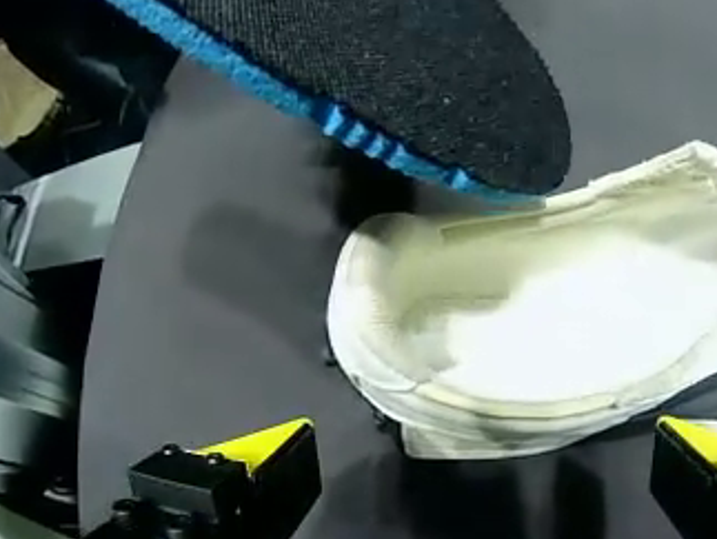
1. Range to the surface at (x=198, y=189) (millimetres)? Leave out the unit.
316
2. Tell me the distance between the camera and the surface at (x=642, y=387). I need it in millimetres. Leave out the unit.
108
3. How distant is the surface at (x=405, y=29) from the surface at (x=591, y=411) (millimetres)? Leave out the unit.
109
